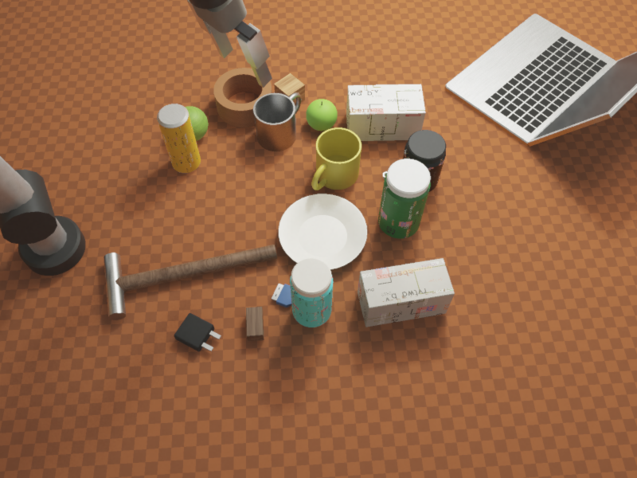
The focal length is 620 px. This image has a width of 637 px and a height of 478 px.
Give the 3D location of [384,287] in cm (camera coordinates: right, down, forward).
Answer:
(10.1, 7.4, 93.3)

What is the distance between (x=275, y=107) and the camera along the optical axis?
116.1cm

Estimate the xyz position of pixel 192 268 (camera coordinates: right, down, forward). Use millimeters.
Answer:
(-206, 49, 1006)

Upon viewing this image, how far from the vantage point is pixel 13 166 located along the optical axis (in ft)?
3.737

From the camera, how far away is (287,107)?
3.769ft

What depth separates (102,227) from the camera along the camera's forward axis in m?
1.074

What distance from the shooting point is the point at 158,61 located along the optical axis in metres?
1.276

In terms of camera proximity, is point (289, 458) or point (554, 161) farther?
point (554, 161)

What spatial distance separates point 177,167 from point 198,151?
47mm

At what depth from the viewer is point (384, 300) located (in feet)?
3.025

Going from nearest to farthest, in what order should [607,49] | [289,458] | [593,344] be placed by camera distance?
[289,458], [593,344], [607,49]

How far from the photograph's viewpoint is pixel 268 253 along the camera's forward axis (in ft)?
3.351

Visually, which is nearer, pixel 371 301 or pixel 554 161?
pixel 371 301

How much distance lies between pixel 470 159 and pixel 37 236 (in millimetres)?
758

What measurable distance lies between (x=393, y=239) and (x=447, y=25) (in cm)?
55.6

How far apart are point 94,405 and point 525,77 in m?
1.000

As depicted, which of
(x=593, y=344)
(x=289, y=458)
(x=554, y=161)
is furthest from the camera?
(x=554, y=161)

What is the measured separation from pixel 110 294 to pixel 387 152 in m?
0.555

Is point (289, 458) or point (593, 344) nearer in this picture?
point (289, 458)

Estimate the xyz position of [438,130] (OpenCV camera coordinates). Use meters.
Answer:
(0.231, -0.209, 1.186)

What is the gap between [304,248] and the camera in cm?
104.9

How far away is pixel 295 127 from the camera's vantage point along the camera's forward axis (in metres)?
1.152

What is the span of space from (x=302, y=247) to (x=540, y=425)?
0.462 meters
